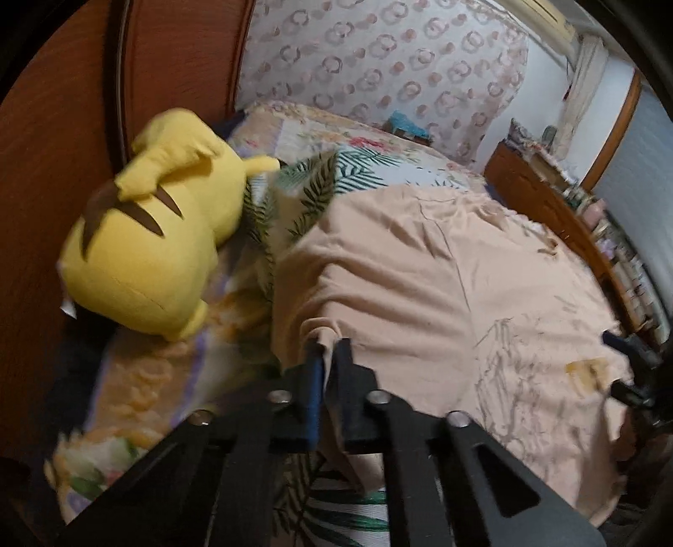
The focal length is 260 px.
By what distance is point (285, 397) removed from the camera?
74mm

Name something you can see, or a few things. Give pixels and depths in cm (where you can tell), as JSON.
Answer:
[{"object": "wooden dresser", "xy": [547, 202]}, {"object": "yellow plush toy", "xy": [155, 252], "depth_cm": 24.4}, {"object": "leaf-print sheet", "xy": [319, 180], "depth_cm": 27.0}]

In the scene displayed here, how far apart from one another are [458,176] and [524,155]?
1006 mm

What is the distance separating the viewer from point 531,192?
134.4 centimetres

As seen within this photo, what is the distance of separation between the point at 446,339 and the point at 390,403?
91 millimetres

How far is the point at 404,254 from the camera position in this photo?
17.8 cm

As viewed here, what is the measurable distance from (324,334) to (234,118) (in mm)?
1033

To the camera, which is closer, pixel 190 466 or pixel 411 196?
pixel 190 466

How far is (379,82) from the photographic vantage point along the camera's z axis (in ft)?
4.665

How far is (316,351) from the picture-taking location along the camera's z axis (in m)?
0.101

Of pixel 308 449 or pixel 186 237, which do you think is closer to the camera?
pixel 308 449

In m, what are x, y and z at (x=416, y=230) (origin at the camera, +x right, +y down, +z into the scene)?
(0.069, -0.041, 0.194)

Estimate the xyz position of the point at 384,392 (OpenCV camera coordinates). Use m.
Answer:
(0.018, 0.035, 0.077)

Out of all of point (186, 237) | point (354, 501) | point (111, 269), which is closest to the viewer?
point (354, 501)

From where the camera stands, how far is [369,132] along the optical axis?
1123mm

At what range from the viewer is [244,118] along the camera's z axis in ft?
2.763

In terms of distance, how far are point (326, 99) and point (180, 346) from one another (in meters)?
1.877

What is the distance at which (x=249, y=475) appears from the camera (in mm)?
46
